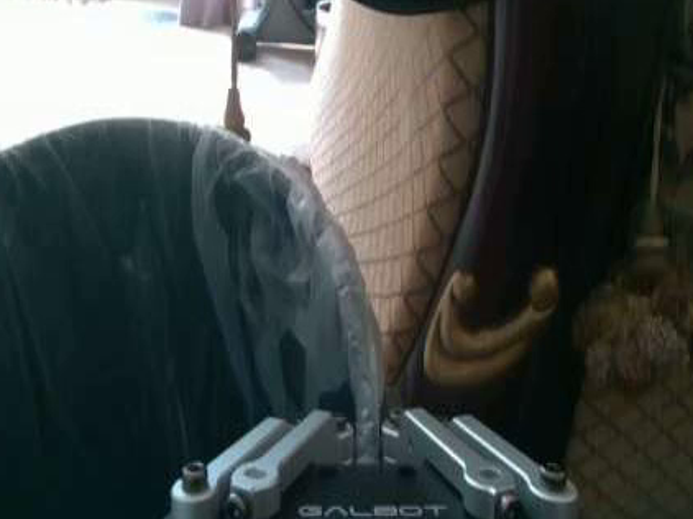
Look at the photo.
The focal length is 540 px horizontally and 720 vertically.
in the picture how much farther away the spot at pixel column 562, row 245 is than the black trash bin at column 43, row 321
18.9 cm
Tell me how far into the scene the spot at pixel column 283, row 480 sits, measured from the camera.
13.6 cm
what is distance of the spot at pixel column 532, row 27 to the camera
35.5 cm
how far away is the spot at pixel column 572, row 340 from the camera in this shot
44.7 cm
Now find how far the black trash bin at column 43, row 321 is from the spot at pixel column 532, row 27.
31.6 cm
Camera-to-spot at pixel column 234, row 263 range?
22.8 cm
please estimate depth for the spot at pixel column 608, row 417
51.0 cm
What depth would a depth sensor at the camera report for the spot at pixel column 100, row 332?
23.5 cm
